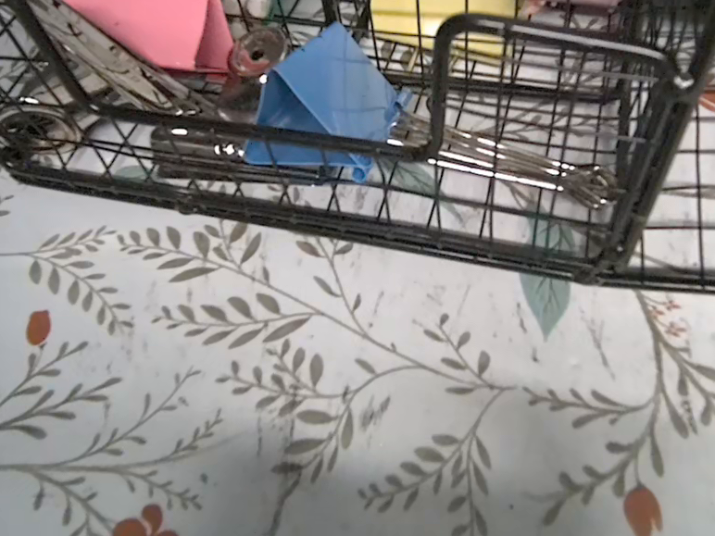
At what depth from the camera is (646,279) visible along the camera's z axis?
0.510ft

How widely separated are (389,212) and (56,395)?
0.095 m

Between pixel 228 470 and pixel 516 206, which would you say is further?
pixel 516 206

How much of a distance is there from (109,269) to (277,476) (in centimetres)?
7.6

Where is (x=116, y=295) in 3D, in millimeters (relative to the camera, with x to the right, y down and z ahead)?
(-64, 6, 179)

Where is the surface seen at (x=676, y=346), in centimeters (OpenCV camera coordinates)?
(8.1, 1.8, 15.1)

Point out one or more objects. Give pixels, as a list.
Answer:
- black wire rack [671, 79]

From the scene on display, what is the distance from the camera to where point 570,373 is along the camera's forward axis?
0.151m

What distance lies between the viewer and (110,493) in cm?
15.1

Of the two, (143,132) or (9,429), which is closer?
(9,429)

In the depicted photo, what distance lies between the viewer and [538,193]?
6.85 inches

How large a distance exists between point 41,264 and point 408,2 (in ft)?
0.439

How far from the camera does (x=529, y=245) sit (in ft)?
0.549

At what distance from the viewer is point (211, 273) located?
0.585 ft

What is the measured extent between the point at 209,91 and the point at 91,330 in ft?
0.231

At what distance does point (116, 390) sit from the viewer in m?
0.164

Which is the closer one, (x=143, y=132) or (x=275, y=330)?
(x=275, y=330)

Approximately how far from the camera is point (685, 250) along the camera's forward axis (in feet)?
0.533
